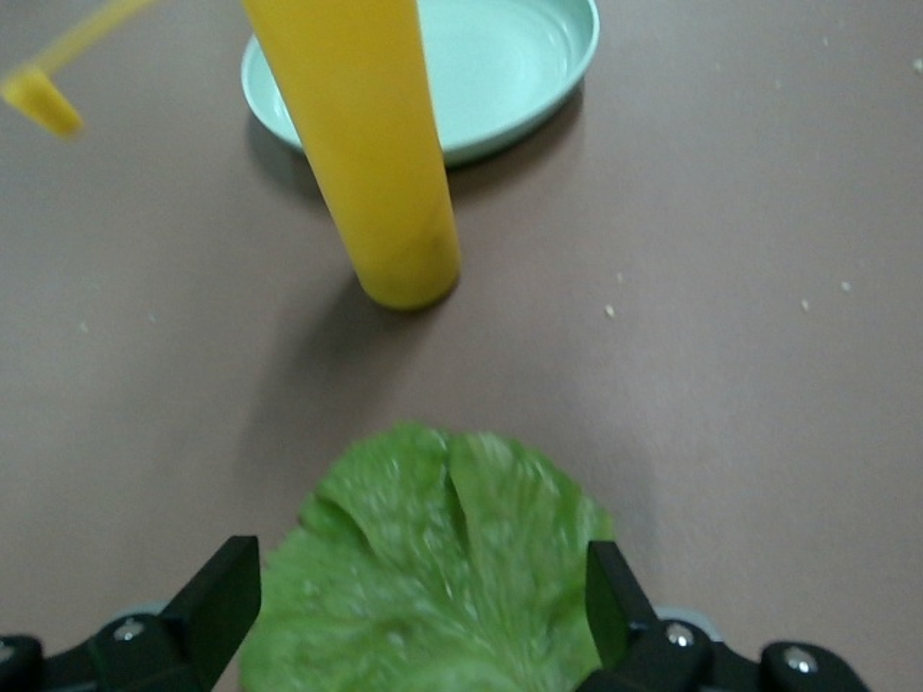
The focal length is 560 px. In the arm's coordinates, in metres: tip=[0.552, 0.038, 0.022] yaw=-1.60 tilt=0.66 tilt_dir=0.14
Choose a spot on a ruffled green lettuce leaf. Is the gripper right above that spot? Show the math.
Ruffled green lettuce leaf: at (433, 577)
Where the gripper would land: (435, 558)
Gap right in the picture ~ 0.000 m
Gap up in the picture ~ -0.005 m
Picture right, in the arm's axes = (cos(yaw), sin(yaw)) = (cos(-1.60), sin(-1.60)) = (-0.029, -1.000)
Picture up, in the arm's axes = (-sin(yaw), cos(yaw)) = (1.000, -0.029)
Move = gap right * picture right + gap up * picture up = 0.000 * (-0.029, -1.000) + (-0.005) * (1.000, -0.029) = (-0.005, 0.000) m
New position = tip + move = (0.552, 0.038) + (-0.005, 0.000) = (0.547, 0.038) m
Length of the move = sqrt((-0.005)**2 + 0.000**2) = 0.005 m
Lined up (within 0.02 m)? 0.005 < 0.02, so yes
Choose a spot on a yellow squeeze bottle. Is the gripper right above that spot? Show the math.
Yellow squeeze bottle: at (368, 144)
Where the gripper would land: (435, 558)
Gap right in the picture ~ -0.009 m
Gap up in the picture ~ 0.110 m
Picture right, in the arm's axes = (cos(yaw), sin(yaw)) = (cos(-1.60), sin(-1.60)) = (-0.029, -1.000)
Picture up, in the arm's axes = (-sin(yaw), cos(yaw)) = (1.000, -0.029)
Move = gap right * picture right + gap up * picture up = -0.009 * (-0.029, -1.000) + 0.110 * (1.000, -0.029) = (0.110, 0.006) m
New position = tip + move = (0.552, 0.038) + (0.110, 0.006) = (0.662, 0.044) m
Length of the move = sqrt(0.110**2 + 0.006**2) = 0.110 m
Lined up (within 0.02 m)? 0.110 >= 0.02, so no
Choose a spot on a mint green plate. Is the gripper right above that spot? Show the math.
Mint green plate: at (505, 58)
Where the gripper would land: (435, 558)
Gap right in the picture ~ 0.036 m
Gap up in the picture ~ 0.272 m
Picture right, in the arm's axes = (cos(yaw), sin(yaw)) = (cos(-1.60), sin(-1.60)) = (-0.029, -1.000)
Picture up, in the arm's axes = (-sin(yaw), cos(yaw)) = (1.000, -0.029)
Move = gap right * picture right + gap up * picture up = 0.036 * (-0.029, -1.000) + 0.272 * (1.000, -0.029) = (0.271, -0.044) m
New position = tip + move = (0.552, 0.038) + (0.271, -0.044) = (0.823, -0.006) m
Length of the move = sqrt(0.271**2 + (-0.044)**2) = 0.275 m
Lined up (within 0.02 m)? 0.275 >= 0.02, so no
